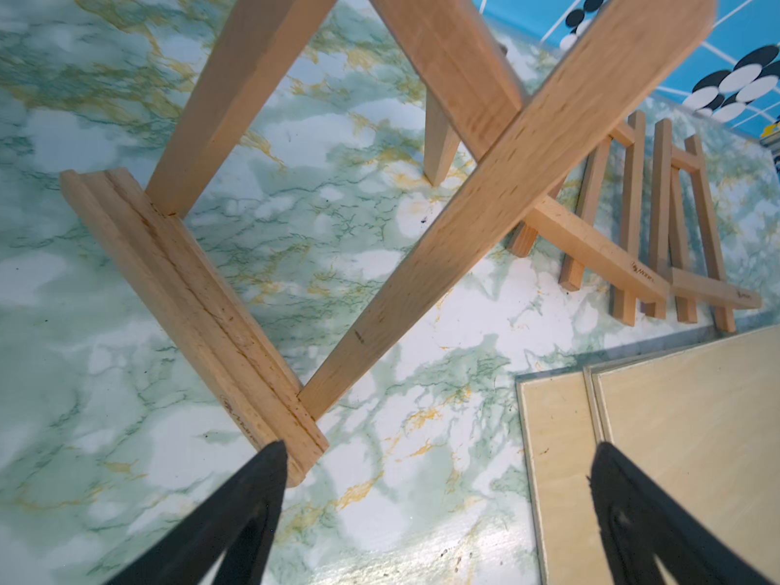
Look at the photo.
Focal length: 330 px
To point right at the wooden easel located at (525, 137), I need to shift 2.3 cm to the right and 8.0 cm up.
The approach-axis offset between the TCP and the wooden easel located at (525, 137) is 2.6 cm.
